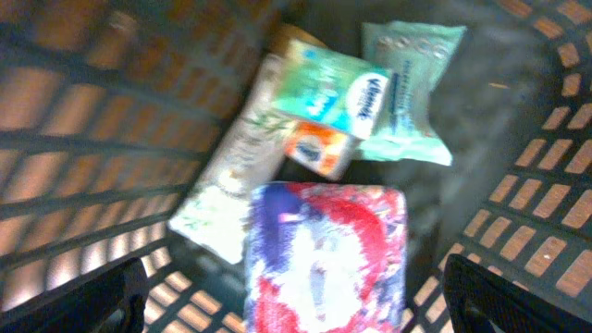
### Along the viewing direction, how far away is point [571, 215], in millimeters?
185

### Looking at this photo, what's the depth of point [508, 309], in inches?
2.6

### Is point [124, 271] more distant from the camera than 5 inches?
No

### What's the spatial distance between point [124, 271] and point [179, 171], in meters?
0.175

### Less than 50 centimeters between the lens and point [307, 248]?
Yes

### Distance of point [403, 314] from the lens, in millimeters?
262

